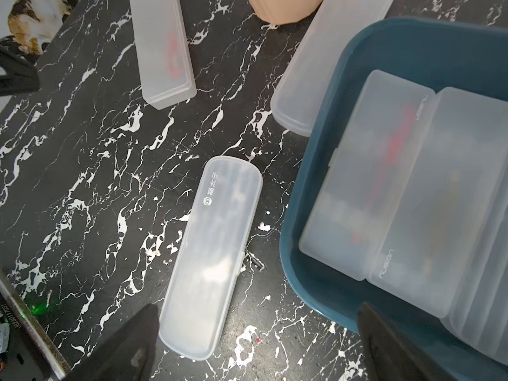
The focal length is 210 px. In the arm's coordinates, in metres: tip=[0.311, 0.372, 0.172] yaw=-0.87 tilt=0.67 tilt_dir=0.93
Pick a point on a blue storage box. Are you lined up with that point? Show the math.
Blue storage box: pixel (290, 237)
Spot straight below the gripper: (283, 267)
Offset right in the image ≈ 0.012 m
Offset up in the image ≈ 0.031 m
Image right, in the arm's axes = (cos(yaw), sin(yaw)) = (cos(-0.87), sin(-0.87)) = (0.645, -0.764)
Image up, in the arm's axes = (-sin(yaw), cos(yaw)) = (0.764, 0.645)
Move = offset right × image right + offset up × image up = 0.012 × (0.645, -0.764) + 0.031 × (0.764, 0.645) = (0.031, 0.011) m
Goal = tip + move = (0.311, 0.372) + (0.031, 0.011) = (0.342, 0.383) m
Distance to move = √(0.031² + 0.011²) = 0.033 m
Lined up (within 0.02 m)? 0.033 ≥ 0.02, so no
